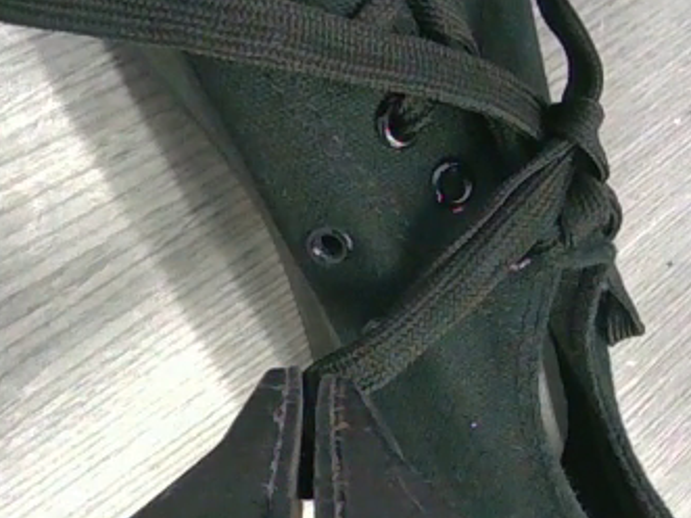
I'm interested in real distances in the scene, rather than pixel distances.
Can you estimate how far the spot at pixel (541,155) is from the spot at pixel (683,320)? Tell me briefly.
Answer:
Looks like 7.1 inches.
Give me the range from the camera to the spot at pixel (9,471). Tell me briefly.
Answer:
Depth: 6.7 inches.
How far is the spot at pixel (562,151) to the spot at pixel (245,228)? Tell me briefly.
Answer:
Straight line: 2.8 inches.
